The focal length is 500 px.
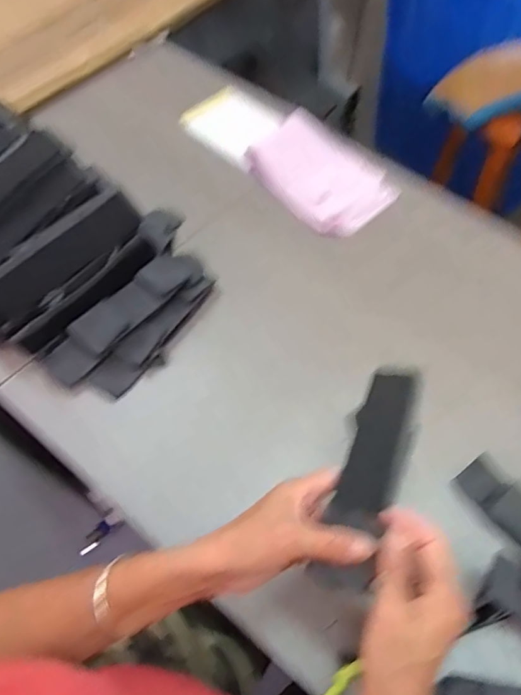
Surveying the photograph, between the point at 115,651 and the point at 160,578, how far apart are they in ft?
0.75

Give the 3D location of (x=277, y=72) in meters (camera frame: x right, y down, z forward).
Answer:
(0.085, -0.988, 2.055)

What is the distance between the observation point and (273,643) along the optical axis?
1.386 feet

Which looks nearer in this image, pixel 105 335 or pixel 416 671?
pixel 416 671

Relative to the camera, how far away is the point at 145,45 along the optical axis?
1018 mm

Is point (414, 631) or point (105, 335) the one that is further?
point (105, 335)

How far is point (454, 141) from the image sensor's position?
3.935 ft

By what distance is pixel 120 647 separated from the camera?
0.49 m

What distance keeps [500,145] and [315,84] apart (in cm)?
116.6

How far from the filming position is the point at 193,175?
1.01 metres

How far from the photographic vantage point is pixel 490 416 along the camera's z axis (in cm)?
57.0

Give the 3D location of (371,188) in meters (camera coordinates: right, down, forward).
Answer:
(0.161, -0.215, 0.733)

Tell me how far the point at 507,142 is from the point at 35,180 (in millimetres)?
917

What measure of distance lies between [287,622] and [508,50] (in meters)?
1.25

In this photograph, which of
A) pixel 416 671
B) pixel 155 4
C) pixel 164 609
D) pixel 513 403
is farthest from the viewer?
pixel 155 4

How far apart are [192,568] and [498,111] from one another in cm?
110.0

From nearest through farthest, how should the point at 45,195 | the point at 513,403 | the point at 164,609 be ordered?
the point at 164,609, the point at 513,403, the point at 45,195

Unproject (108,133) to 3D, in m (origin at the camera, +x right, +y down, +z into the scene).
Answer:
(-0.237, -0.333, 0.925)

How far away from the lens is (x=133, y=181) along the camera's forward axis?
966mm

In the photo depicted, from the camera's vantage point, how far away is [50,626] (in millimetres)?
338

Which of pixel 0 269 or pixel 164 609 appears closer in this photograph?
pixel 164 609

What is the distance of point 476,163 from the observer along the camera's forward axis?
112.3 cm
